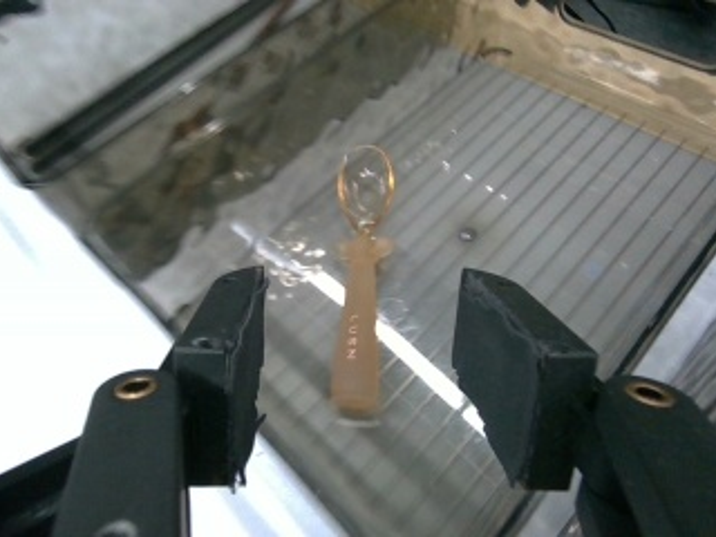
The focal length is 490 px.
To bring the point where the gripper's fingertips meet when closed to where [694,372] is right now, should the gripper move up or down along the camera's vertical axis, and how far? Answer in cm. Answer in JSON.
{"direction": "down", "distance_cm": 3.1}

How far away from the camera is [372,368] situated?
7.62 inches

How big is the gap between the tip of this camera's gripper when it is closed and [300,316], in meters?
0.109

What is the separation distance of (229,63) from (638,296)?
0.646 feet

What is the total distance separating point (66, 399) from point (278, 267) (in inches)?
4.40

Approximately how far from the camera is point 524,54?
292 mm

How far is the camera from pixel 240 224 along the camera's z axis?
23.3 cm

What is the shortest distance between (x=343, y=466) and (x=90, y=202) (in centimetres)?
14.3

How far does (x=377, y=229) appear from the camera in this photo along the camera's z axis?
24.0 centimetres

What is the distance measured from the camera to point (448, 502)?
17.7cm

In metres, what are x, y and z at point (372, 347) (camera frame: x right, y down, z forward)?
(0.005, 0.032, 0.198)

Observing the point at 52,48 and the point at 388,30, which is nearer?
the point at 388,30

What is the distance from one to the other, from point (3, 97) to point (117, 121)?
2.54 inches

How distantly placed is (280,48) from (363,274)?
107mm

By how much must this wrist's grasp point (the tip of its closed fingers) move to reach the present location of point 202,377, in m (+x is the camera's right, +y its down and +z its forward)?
(-0.021, 0.009, -0.043)

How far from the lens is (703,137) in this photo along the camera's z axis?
25.4cm

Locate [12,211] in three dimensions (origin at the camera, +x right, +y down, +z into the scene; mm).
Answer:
(-202, -33, 265)

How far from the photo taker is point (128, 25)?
0.995 ft

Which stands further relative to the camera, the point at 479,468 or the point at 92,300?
the point at 92,300

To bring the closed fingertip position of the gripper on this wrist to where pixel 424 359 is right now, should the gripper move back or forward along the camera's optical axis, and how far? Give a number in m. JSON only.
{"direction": "forward", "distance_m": 0.092}

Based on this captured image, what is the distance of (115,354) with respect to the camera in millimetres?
214

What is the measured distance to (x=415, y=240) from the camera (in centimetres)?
23.6

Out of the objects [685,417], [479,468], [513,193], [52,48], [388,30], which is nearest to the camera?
[685,417]

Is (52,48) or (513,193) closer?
(513,193)

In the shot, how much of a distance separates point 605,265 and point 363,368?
118mm

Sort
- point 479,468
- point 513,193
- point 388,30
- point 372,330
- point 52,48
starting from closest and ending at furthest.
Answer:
point 479,468
point 372,330
point 388,30
point 513,193
point 52,48

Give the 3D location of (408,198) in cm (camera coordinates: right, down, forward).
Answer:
(2.5, -3.6, 24.9)
